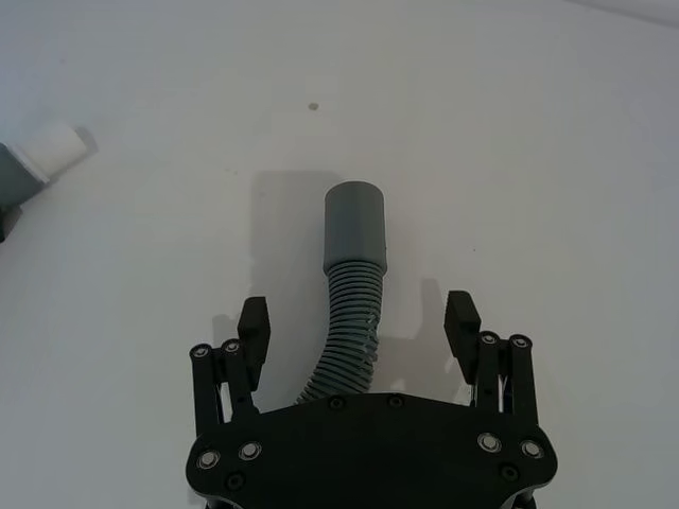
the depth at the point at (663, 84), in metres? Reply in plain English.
0.223 m or so.
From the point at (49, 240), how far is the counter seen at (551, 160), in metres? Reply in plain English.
Around 0.239 m.
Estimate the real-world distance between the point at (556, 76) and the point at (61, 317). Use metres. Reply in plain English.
Around 0.269 m.
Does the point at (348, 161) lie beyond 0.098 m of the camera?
Yes.
